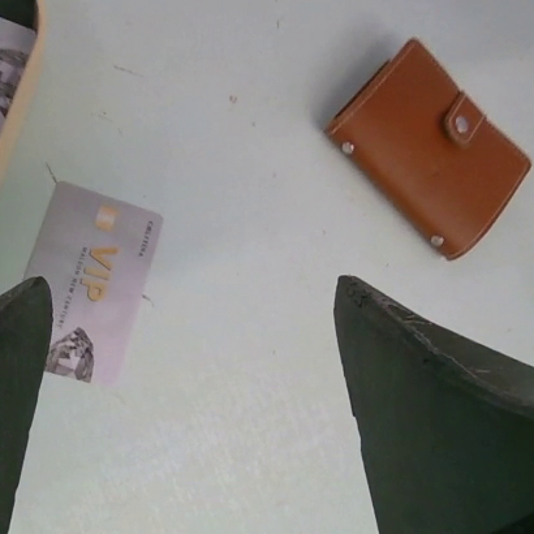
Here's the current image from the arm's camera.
**Question:** longest dimension the whitish VIP credit card at (100, 233)
Give it in centimetres.
**Answer:** about 8.5 cm

**Question:** To pick up the whitish VIP credit card at (100, 233), how wide is it across? Give it in centimetres.
**Answer:** about 5.4 cm

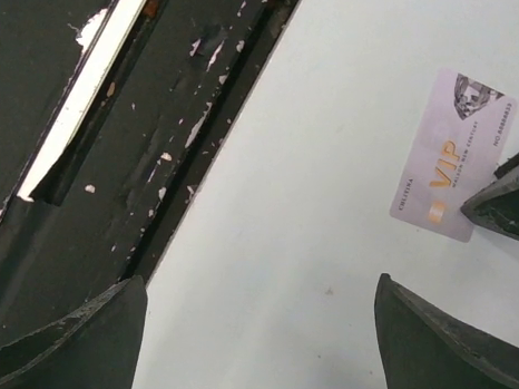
**Question:** longest dimension the silvery credit card at (467, 117)
Give it in centimetres.
**Answer:** about 8.6 cm

